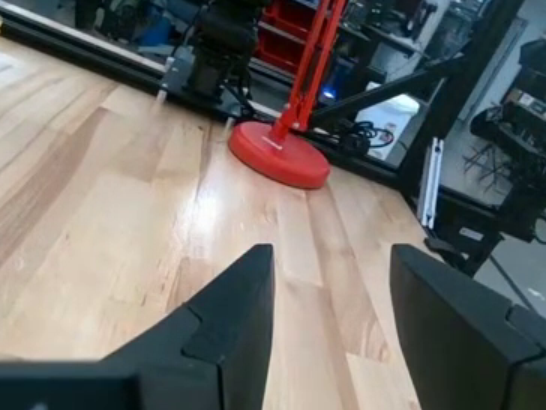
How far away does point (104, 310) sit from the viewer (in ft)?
1.064

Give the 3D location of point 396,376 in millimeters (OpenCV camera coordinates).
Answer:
(100, 137, 391)

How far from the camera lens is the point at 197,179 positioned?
21.60 inches

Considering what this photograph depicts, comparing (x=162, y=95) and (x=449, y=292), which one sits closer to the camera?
(x=449, y=292)

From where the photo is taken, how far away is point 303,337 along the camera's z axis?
1.266 ft

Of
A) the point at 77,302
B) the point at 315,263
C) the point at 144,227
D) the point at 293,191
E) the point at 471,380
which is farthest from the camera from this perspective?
the point at 293,191

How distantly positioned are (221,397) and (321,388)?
30.8cm

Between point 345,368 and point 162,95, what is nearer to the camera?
point 345,368

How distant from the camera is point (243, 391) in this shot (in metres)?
0.072

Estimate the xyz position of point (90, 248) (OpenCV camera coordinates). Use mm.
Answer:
(-137, 32, 373)

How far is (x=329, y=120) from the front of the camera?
2.492 feet

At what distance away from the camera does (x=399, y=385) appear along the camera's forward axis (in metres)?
0.383

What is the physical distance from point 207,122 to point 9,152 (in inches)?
12.84

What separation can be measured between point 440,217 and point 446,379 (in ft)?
2.660

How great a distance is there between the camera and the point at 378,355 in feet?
1.334

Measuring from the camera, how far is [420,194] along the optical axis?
77.6 centimetres

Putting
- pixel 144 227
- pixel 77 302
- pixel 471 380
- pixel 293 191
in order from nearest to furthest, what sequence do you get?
1. pixel 471 380
2. pixel 77 302
3. pixel 144 227
4. pixel 293 191

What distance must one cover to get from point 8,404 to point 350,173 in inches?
30.82

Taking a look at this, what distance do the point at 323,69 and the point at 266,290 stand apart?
1.970ft

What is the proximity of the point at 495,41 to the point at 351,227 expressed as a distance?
1.223ft

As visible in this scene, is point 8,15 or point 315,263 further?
point 8,15

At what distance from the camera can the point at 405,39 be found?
4167 mm

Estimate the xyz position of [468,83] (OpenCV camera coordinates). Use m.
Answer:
(0.305, -0.189, 0.735)
